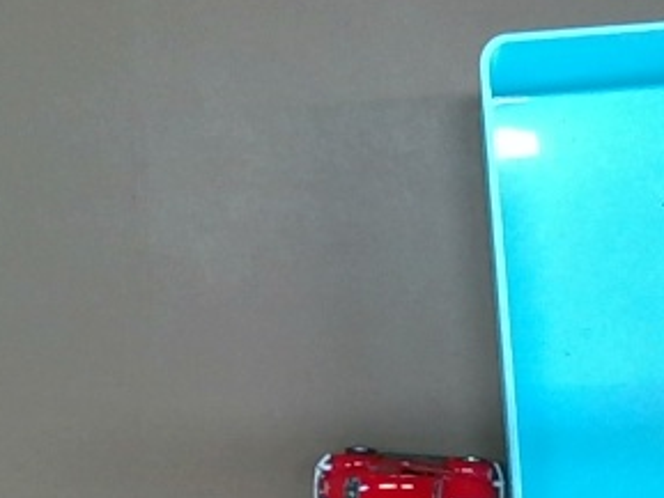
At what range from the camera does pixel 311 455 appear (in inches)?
21.63

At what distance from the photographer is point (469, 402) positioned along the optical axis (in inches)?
21.38

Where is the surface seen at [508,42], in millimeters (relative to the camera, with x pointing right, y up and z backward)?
(87, 100, -445)

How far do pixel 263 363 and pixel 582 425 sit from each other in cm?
20.3

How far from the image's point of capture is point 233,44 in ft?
1.82

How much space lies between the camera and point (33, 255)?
562mm

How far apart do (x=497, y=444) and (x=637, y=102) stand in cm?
22.6

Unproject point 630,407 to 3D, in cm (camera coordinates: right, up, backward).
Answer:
(18.7, -9.9, -53.8)

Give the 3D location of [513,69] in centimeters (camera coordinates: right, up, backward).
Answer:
(9.9, 9.7, -49.3)

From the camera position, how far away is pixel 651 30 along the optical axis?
0.44 m

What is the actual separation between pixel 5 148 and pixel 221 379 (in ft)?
0.63

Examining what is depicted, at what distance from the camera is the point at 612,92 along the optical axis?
54.1 cm

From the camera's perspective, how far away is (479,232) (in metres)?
0.54

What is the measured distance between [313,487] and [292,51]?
0.877ft

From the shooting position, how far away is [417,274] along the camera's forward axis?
0.55 m

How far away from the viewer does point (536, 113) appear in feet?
1.79

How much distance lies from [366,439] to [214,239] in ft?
0.51

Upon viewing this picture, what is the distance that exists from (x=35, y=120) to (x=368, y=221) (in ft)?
0.69
